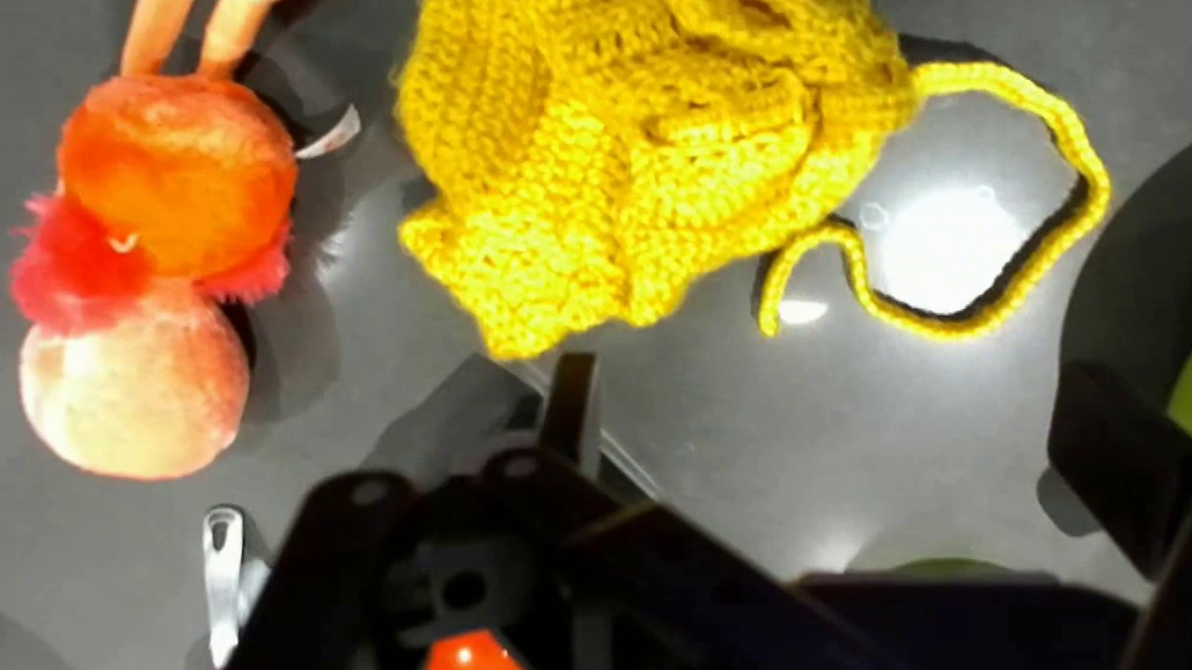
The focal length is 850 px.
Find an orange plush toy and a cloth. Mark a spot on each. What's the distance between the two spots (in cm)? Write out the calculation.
Orange plush toy: pixel (170, 174), depth ≈ 28.1 cm
Cloth: pixel (649, 116), depth ≈ 27.5 cm
Gap in the image plane ≈ 16.0 cm
Depth gap = 28.1 - 27.5 = 0.6 cm
Distance = √(gap in the image plane² + depth gap²) = √(16.0² + 0.6²) = 16.0 cm
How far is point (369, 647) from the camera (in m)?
0.086
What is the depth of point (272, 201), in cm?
30.5
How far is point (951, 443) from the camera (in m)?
0.358
